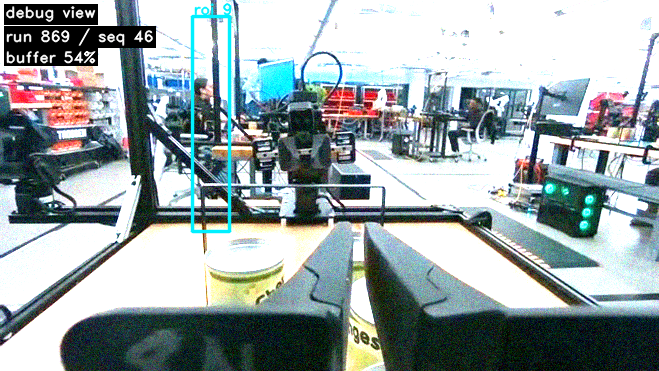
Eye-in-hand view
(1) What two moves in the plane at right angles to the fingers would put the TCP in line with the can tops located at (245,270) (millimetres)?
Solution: 80 mm left, 111 mm down
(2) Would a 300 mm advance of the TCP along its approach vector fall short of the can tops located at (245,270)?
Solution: Nope
